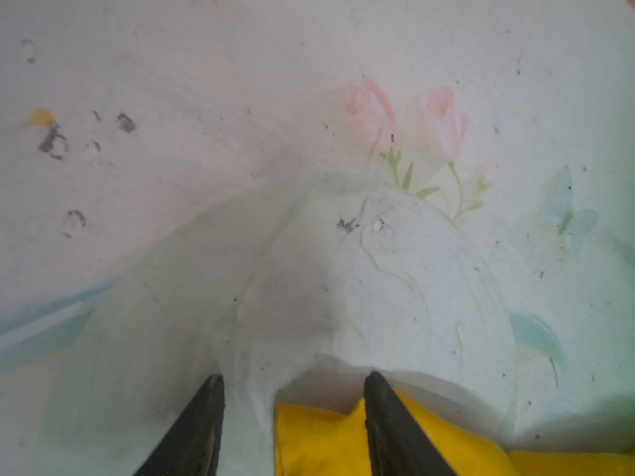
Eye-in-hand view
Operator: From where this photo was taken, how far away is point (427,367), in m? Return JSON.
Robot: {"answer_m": 0.132}
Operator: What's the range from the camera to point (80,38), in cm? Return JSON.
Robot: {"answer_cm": 7.6}
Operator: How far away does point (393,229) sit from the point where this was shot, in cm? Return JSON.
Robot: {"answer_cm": 12.1}
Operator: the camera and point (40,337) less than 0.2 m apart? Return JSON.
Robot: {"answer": true}
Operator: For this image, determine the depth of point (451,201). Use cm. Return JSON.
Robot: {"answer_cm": 13.3}
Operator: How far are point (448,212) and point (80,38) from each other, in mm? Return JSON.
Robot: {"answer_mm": 145}
